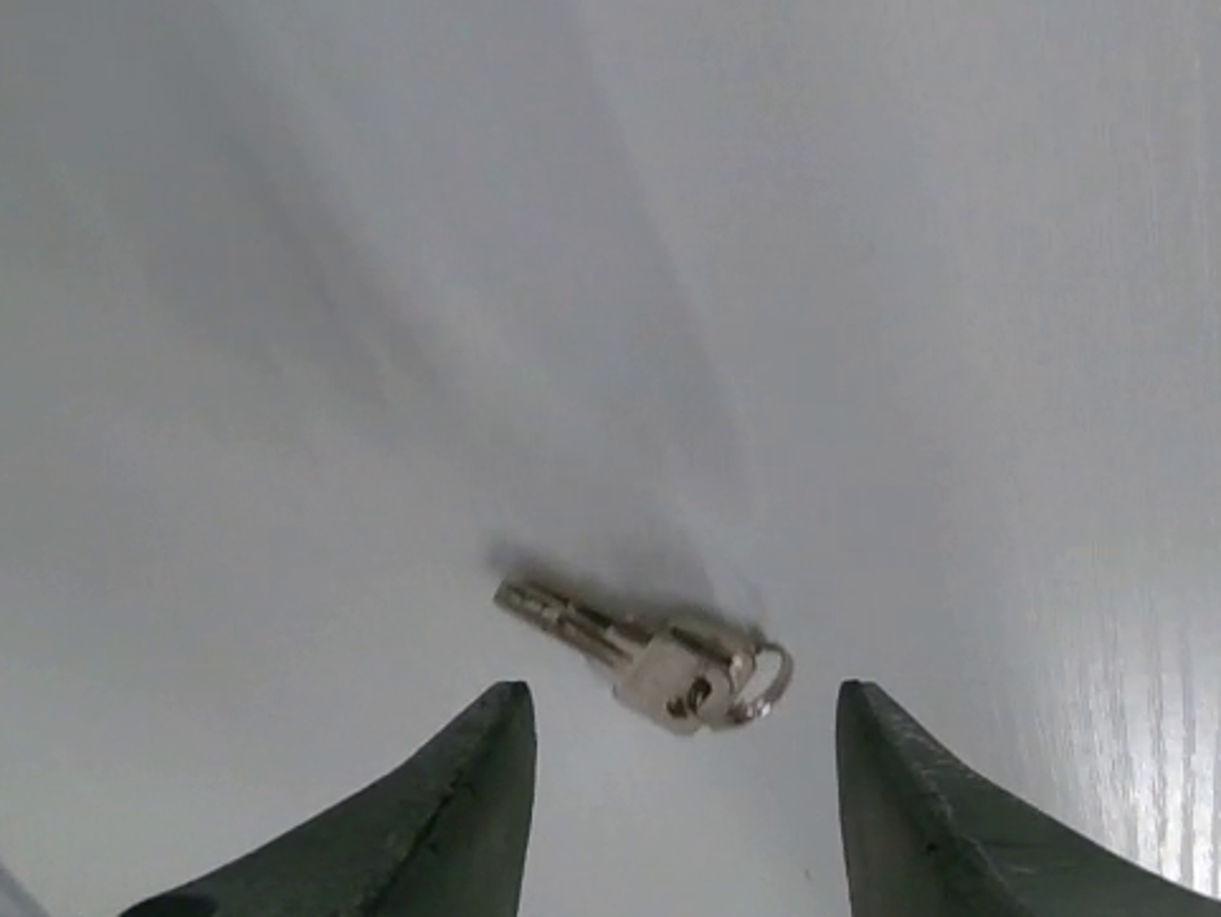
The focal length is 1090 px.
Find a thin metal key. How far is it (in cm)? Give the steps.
Location: (675, 657)
Edge pixels: (524, 621), (775, 700)
Span in the image = √((775 − 524)² + (700 − 621)²) = 263 px
Physical span ≈ 4.4 cm
Distance = focal length × physical span / span in the image = 1090 × 4.4 / 263 = 18.2 cm
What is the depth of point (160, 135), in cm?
14.6
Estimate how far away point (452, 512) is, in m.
0.173
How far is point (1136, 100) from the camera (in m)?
0.127
